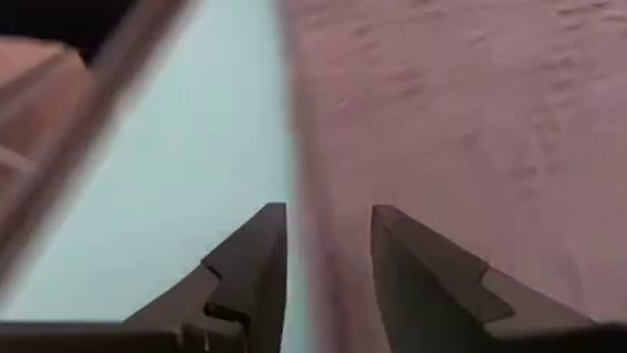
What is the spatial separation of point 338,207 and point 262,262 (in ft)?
0.19

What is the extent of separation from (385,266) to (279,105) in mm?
67

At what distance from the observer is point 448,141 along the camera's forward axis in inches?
5.43

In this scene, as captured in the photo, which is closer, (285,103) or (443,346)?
(443,346)

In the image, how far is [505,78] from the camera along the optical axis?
0.14 m

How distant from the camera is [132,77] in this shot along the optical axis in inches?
5.95

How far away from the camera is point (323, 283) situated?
12.6cm

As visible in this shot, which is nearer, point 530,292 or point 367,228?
point 530,292

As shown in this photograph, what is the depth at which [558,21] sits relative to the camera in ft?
0.49

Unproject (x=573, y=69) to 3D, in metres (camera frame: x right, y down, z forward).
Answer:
(0.075, -0.031, 0.143)

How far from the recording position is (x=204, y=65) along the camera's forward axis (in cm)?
15.1

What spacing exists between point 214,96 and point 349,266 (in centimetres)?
6.4

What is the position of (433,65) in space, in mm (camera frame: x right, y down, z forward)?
(36, -34, 147)

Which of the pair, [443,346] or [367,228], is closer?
[443,346]

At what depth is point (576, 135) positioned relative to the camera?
0.14 metres

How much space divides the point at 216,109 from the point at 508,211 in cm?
8.6

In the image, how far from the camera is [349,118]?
14.3 cm

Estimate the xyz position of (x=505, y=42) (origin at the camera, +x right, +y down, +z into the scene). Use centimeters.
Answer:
(5.8, -4.1, 14.8)

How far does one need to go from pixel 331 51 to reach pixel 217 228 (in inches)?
2.57

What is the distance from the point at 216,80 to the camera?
0.15m

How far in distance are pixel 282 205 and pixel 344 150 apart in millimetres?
40
